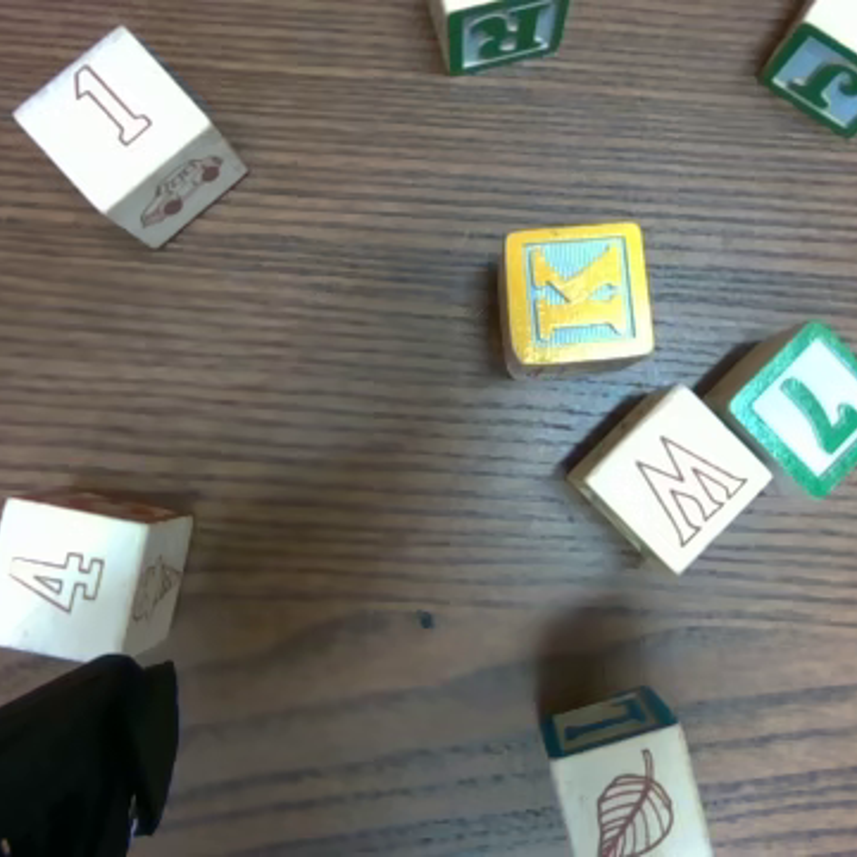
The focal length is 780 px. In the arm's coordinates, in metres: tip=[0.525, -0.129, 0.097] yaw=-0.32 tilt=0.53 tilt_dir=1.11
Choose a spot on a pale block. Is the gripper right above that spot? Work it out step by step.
Pale block: pixel (89, 555)
Where the gripper would land: (491, 593)
Gap right in the image ≈ -0.084 m
Gap up in the image ≈ 0.011 m
Image right, in the arm's axes = (cos(yaw), sin(yaw)) = (cos(-0.32), sin(-0.32)) = (0.949, -0.315)
Image up, in the arm's axes = (-sin(yaw), cos(yaw)) = (0.315, 0.949)
Move = gap right × image right + gap up × image up = -0.084 × (0.949, -0.315) + 0.011 × (0.315, 0.949) = (-0.076, 0.037) m
Target = tip + move = (0.525, -0.129) + (-0.076, 0.037) = (0.449, -0.092) m
Length of the move = √((-0.076)² + 0.037²) = 0.085 m
Lined up (within 0.02 m)? 0.085 ≥ 0.02, so no
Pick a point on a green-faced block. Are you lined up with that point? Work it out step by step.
Green-faced block: pixel (803, 403)
Where the gripper would land: (491, 593)
Gap right in the image ≈ 0.067 m
Gap up in the image ≈ 0.045 m
Image right, in the arm's axes = (cos(yaw), sin(yaw)) = (cos(-0.32), sin(-0.32)) = (0.949, -0.315)
Image up, in the arm's axes = (-sin(yaw), cos(yaw)) = (0.315, 0.949)
Move = gap right × image right + gap up × image up = 0.067 × (0.949, -0.315) + 0.045 × (0.315, 0.949) = (0.078, 0.022) m
Target = tip + move = (0.525, -0.129) + (0.078, 0.022) = (0.603, -0.107) m
Length of the move = √(0.078² + 0.022²) = 0.081 m
Lined up (within 0.02 m)? 0.081 ≥ 0.02, so no
